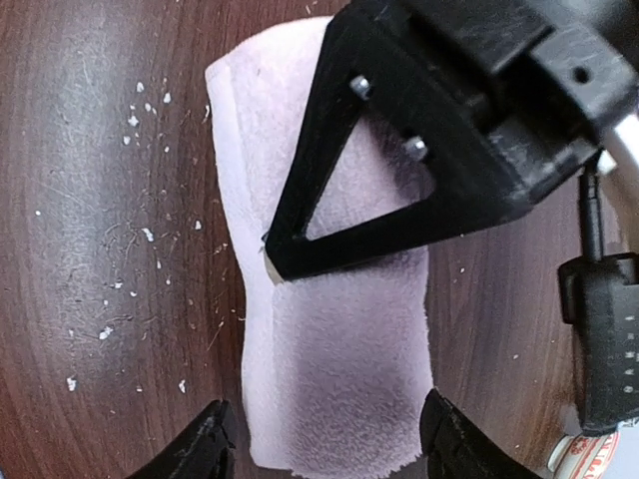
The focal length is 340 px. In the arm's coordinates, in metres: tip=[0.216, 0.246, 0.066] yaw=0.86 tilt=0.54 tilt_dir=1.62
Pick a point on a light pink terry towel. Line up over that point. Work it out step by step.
Light pink terry towel: at (337, 379)
Spot straight below the gripper: (314, 399)
Gap right in the image ≈ 0.008 m
Gap up in the image ≈ 0.007 m
Image right, in the arm's axes = (cos(yaw), sin(yaw)) = (cos(0.86), sin(0.86)) = (0.652, 0.758)
Image up, in the arm's axes = (-sin(yaw), cos(yaw)) = (-0.758, 0.652)
Move = gap right × image right + gap up × image up = 0.008 × (0.652, 0.758) + 0.007 × (-0.758, 0.652) = (0.000, 0.011) m
Goal = tip + move = (0.216, 0.246) + (0.000, 0.011) = (0.216, 0.257) m
Distance to move = √(0.000² + 0.011²) = 0.011 m
Lined up before the move (within 0.02 m)? 0.011 < 0.02, so yes
